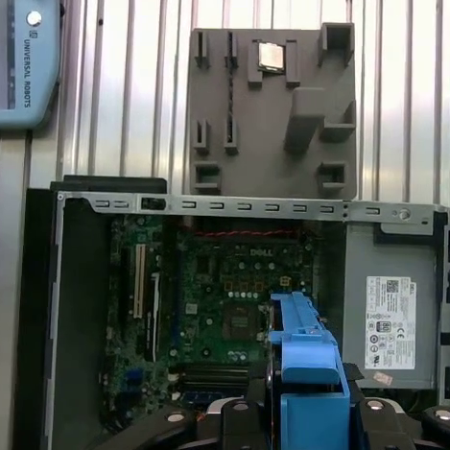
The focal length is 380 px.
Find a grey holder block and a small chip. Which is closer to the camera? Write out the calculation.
Grey holder block: pixel (307, 101), depth ~ 33.6 cm
Small chip: pixel (271, 52), depth ~ 46.9 cm
Depths: 33.6 < 46.9
Closer to the camera: grey holder block
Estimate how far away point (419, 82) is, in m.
0.49
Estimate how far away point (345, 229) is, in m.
0.33
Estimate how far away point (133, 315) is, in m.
0.44
